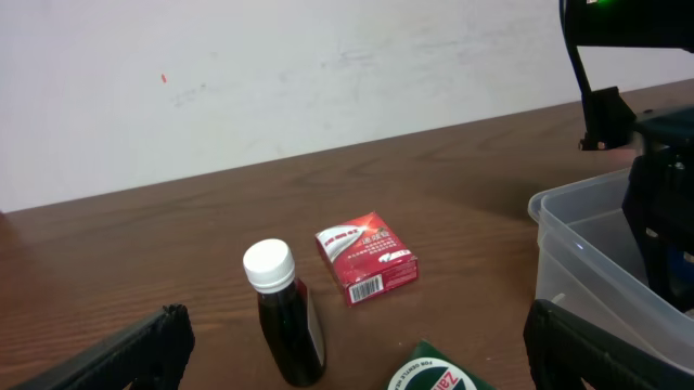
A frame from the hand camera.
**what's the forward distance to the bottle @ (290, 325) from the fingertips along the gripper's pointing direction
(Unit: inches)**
3.9in

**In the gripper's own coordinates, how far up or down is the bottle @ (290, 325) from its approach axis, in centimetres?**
Down by 10.6cm

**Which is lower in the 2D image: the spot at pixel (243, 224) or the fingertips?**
The fingertips

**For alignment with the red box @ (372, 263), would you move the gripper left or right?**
Right

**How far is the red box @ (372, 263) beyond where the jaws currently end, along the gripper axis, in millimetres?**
184mm

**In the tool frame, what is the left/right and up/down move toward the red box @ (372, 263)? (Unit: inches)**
Right by 0.8in and down by 4.7in

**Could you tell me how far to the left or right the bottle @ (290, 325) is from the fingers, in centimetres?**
Left by 3.9cm

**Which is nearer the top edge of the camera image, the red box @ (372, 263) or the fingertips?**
The red box @ (372, 263)

